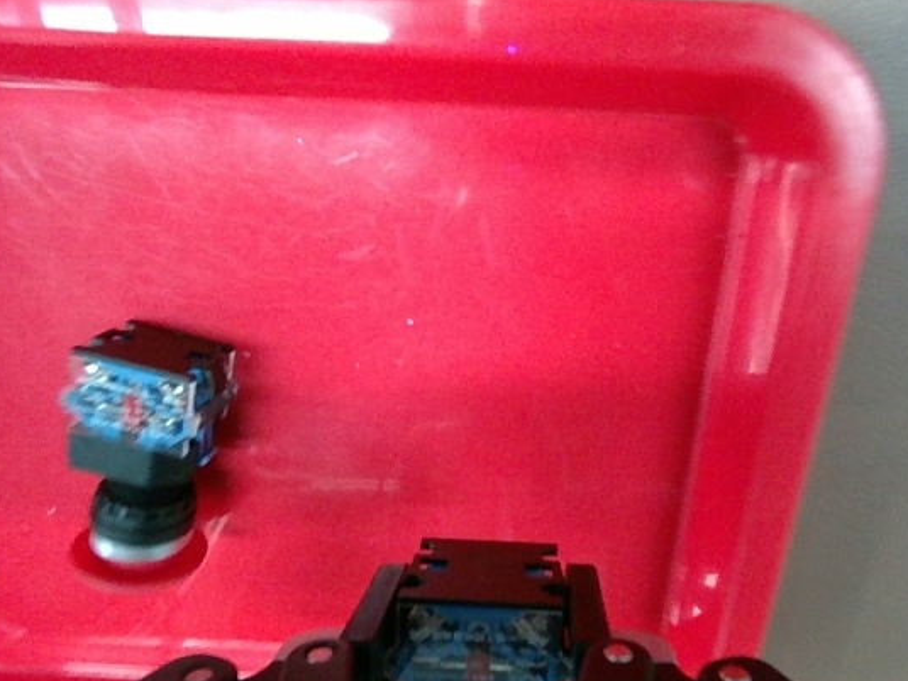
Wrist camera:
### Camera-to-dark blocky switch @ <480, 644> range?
Approx. 129 millimeters

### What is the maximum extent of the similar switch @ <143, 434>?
Approx. 73 millimeters

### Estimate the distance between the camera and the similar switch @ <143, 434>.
Approx. 183 millimeters

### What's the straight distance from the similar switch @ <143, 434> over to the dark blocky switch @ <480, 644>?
Approx. 118 millimeters

